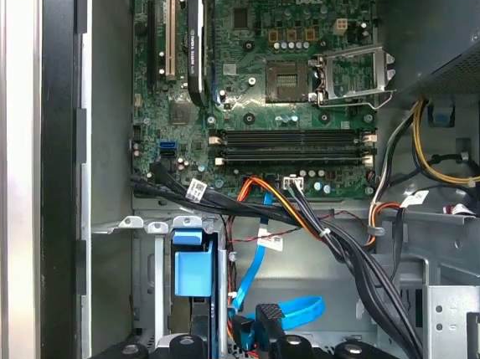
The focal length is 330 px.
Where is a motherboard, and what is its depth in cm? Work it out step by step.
Pixel: (258, 82)
Edge pixels: (134, 89), (375, 93)
Span in pixels = √((375 - 134)² + (93 - 89)²) = 241 px
Real span ≈ 23.6 cm
Distance from the camera = focal length · real span / span in pixels = 330 · 23.6 / 241 = 32.3 cm
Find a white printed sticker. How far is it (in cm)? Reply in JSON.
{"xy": [196, 189], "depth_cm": 26.8}
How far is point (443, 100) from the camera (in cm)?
31.1
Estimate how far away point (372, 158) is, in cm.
30.9
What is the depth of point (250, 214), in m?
0.279
